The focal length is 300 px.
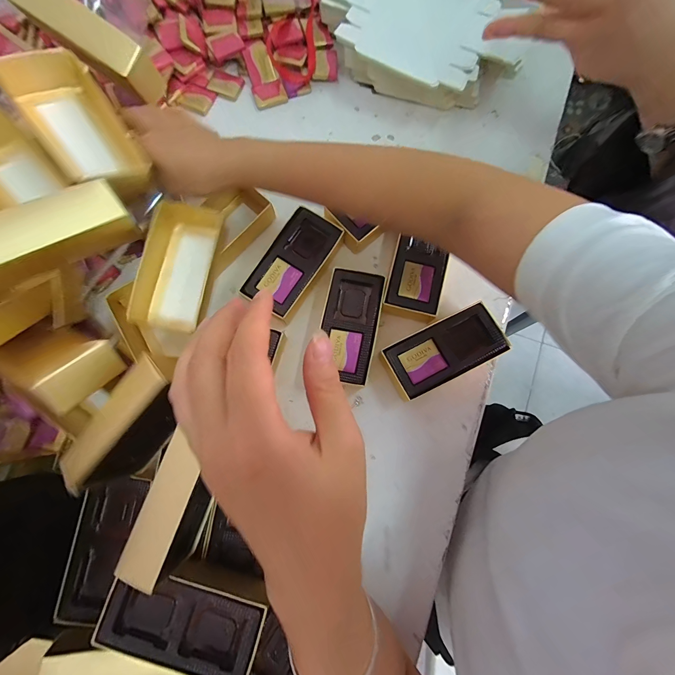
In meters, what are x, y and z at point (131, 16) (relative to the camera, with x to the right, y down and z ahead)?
(-0.247, -0.385, 0.364)

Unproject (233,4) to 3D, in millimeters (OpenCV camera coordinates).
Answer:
(-130, -416, 380)

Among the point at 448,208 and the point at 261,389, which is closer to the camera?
the point at 261,389

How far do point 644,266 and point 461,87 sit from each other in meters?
0.315

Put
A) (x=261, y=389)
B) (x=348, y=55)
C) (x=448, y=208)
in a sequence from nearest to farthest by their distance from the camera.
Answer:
(x=261, y=389) → (x=448, y=208) → (x=348, y=55)

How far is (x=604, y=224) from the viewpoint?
0.574 feet

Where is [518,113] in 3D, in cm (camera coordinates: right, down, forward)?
(23.1, -28.6, 38.8)

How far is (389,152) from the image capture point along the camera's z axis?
0.230 m

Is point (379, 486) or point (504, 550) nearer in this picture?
point (504, 550)

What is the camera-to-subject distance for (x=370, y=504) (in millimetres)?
300

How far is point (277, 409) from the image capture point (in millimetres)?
123

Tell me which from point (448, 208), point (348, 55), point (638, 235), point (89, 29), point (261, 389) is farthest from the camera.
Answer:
point (348, 55)

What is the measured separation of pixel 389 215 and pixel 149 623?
1.199ft

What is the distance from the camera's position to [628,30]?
233 mm

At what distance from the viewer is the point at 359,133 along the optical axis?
37.9 centimetres

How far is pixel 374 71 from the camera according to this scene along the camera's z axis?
35.8 centimetres

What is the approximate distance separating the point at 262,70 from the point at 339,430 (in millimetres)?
459

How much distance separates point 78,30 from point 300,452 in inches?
16.22

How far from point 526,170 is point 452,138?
0.330ft

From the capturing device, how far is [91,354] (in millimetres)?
240

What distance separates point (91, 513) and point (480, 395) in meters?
0.382

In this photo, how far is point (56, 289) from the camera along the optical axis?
0.269 m

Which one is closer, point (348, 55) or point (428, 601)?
point (428, 601)
